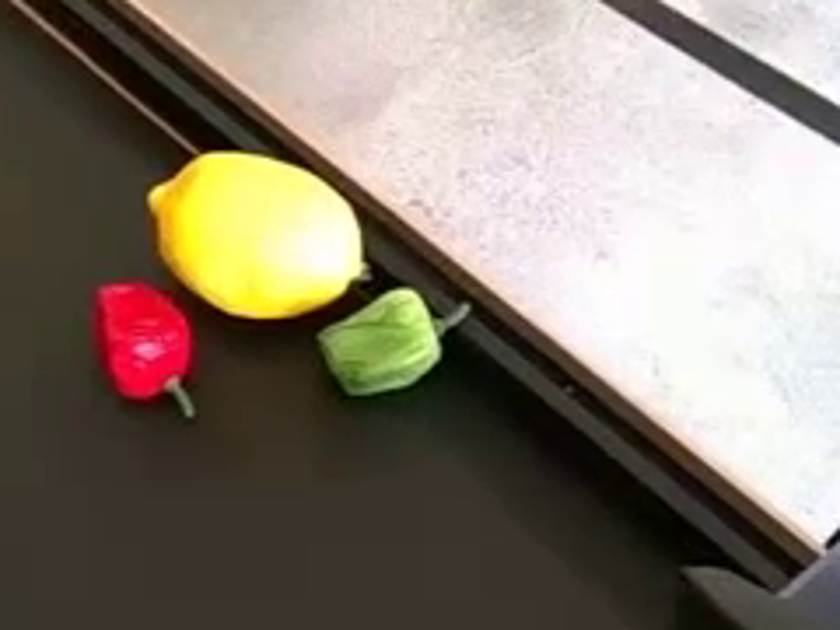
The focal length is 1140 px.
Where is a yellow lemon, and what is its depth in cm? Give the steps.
Position in the image: (260, 236)
Endpoints: (189, 166), (325, 302)
Size in pixels = √((325 - 189)² + (302 - 166)²) = 192 px
Actual size ≈ 6.2 cm
Depth = focal length · actual size / size in pixels = 1140 · 6.2 / 192 = 36.8 cm
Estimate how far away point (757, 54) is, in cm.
173.4
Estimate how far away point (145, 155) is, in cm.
42.7
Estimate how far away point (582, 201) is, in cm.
156.2
